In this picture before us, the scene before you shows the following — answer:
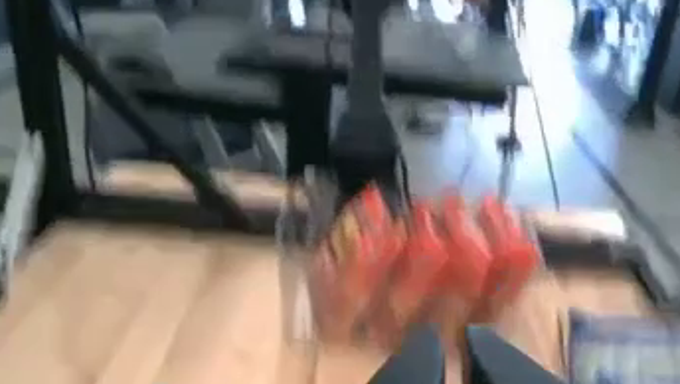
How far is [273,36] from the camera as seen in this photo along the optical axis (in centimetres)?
129.4

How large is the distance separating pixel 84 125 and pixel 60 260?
0.182 m

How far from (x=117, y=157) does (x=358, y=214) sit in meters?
0.433

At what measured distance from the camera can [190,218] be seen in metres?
0.815

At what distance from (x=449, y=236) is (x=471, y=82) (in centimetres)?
52.9

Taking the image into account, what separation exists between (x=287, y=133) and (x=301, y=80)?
96mm

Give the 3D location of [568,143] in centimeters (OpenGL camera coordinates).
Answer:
(136.0, 28.7, -372.5)

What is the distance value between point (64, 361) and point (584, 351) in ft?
1.473

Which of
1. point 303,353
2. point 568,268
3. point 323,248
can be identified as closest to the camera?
point 303,353

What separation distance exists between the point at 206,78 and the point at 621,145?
3.265 meters

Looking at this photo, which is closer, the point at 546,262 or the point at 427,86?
the point at 546,262

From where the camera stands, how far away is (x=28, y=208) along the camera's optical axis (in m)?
0.746

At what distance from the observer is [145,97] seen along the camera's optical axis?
1175 millimetres

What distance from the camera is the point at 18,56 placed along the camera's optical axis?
0.721 m

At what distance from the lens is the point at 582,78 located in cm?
503.6

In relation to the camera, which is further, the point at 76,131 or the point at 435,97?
the point at 435,97

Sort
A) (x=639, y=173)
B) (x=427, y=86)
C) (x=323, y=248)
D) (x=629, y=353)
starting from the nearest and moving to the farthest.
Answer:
(x=629, y=353) → (x=323, y=248) → (x=427, y=86) → (x=639, y=173)

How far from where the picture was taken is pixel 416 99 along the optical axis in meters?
1.138

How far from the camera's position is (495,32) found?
1.393 metres

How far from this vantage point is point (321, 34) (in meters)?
1.303

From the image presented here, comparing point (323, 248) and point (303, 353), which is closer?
point (303, 353)

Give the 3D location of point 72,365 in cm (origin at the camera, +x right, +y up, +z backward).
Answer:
(-23.4, -15.3, -57.5)

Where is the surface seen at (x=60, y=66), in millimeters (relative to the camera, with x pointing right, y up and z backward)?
(-306, 137, -748)
